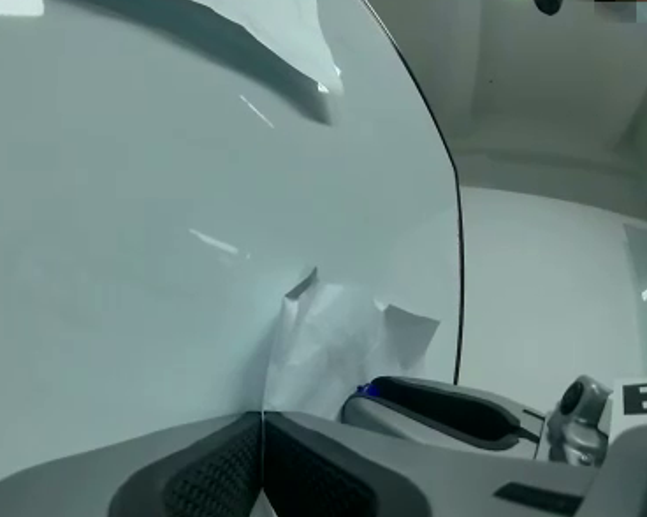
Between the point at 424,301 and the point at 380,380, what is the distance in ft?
0.472

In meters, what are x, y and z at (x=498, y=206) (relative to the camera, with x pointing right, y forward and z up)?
(1.096, 1.588, 0.329)

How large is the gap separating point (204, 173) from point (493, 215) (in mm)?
1835

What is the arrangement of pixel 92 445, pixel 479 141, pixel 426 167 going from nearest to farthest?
pixel 92 445 → pixel 426 167 → pixel 479 141

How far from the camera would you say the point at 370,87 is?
25.7 centimetres

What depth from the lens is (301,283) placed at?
0.128 meters

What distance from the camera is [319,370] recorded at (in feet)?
0.437

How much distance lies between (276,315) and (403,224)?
184 mm

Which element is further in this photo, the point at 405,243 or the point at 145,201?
the point at 405,243

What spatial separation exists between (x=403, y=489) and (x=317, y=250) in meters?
0.110

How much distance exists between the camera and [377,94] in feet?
0.885

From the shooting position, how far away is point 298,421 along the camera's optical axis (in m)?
0.092

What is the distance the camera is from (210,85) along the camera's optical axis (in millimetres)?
99

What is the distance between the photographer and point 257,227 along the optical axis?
0.361 feet

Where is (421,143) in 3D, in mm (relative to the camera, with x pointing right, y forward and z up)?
(148, 387, 170)

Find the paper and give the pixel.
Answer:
(334, 342)

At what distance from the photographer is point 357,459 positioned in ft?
0.222

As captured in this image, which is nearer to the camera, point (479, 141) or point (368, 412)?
point (368, 412)
